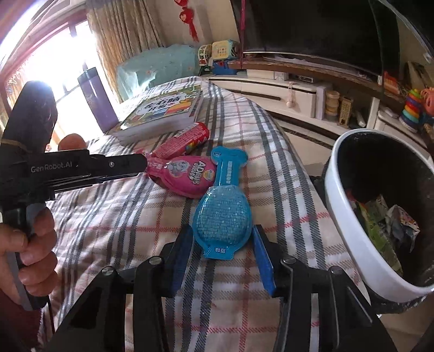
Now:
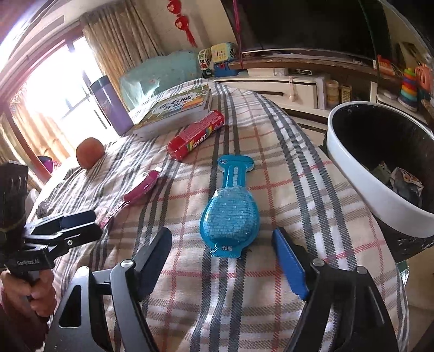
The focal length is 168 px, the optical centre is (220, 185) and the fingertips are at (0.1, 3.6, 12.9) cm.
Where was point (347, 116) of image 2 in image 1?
[354, 143]
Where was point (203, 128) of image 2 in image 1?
[183, 144]
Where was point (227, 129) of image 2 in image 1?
[211, 145]
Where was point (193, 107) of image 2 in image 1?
[178, 112]
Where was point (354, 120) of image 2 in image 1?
[359, 147]
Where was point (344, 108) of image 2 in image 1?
[351, 135]
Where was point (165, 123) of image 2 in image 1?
[145, 128]
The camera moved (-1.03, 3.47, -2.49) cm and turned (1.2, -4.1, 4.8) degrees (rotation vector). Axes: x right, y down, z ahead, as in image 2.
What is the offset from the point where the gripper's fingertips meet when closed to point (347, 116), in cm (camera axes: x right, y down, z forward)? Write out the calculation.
In image 1: (354, 143)
Lens distortion: too large to triangulate
Depth by eye ≈ 15.6 cm
Right of the camera ≈ 16.6 cm
Down from the camera ≈ -9.0 cm
Offset = (right, down, depth) - fingertips = (16.6, -9.0, 15.6) - (0.1, 3.6, 12.9) = (16.5, -12.6, 2.7) cm
Would closing now pinch that exact spot? no
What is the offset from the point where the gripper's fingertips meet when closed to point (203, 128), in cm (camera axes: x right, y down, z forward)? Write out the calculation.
In image 1: (183, 144)
Lens distortion: small
Corrected for the turn = (183, 144) rotated by (-1.2, 4.1, -4.8) degrees = (192, 151)
Parallax in y = 151 - 128 = 23 px
Pixels from centre = 151 - 185 = -34 px
Depth = (focal length * move down - pixels from centre * move ahead) / parallax = (168 * 3.47 - (-34) * (-2.49)) / 23 = (582.96 - 84.66) / 23 = 498.3 / 23 = 21.7 cm
Right of the camera ≈ -2.3 cm
Down from the camera ≈ -7.8 cm
Offset = (right, down, depth) - fingertips = (-2.3, -7.8, 21.7) - (0.1, 3.6, 12.9) = (-2.4, -11.4, 8.8) cm
Would closing now pinch that exact spot? no
